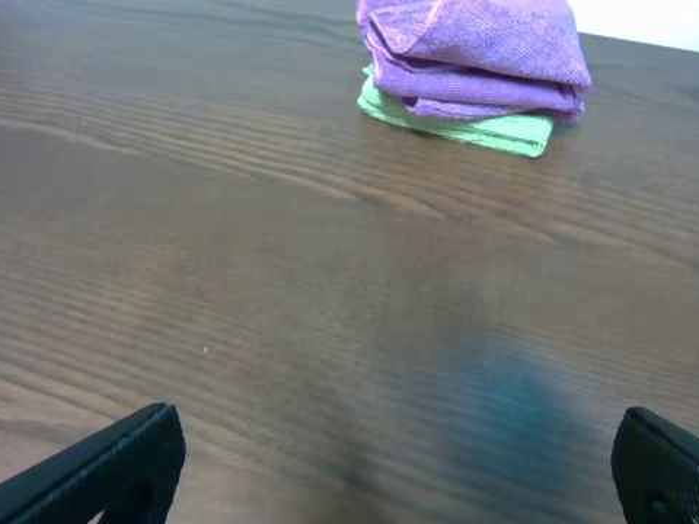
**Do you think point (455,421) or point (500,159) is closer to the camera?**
point (455,421)

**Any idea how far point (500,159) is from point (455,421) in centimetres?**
21.4 cm

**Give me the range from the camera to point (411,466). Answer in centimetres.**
20.7 cm

